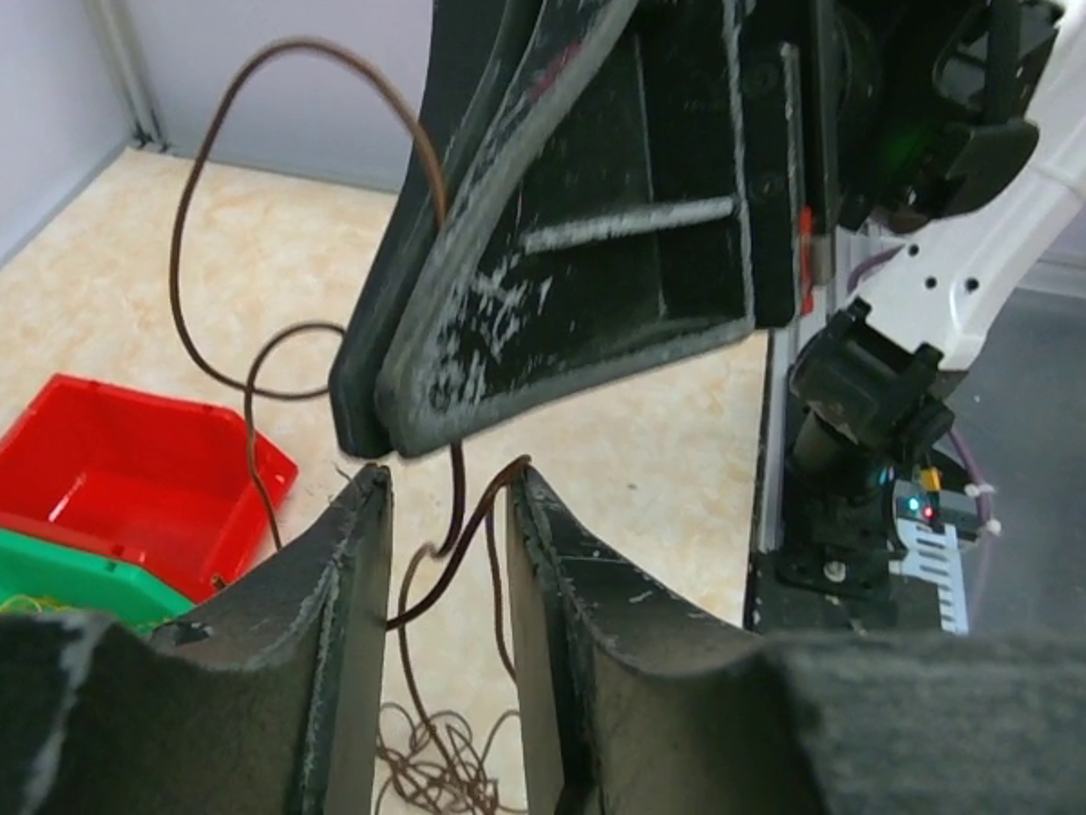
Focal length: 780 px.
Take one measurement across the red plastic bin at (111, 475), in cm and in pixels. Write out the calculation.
Real size: about 18.1 cm
Opposite edges: (7, 432), (264, 524)
Apparent size = sqrt((264 - 7)^2 + (524 - 432)^2) = 273 px
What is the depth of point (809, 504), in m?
0.539
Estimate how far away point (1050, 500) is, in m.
0.549
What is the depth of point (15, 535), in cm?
46.5
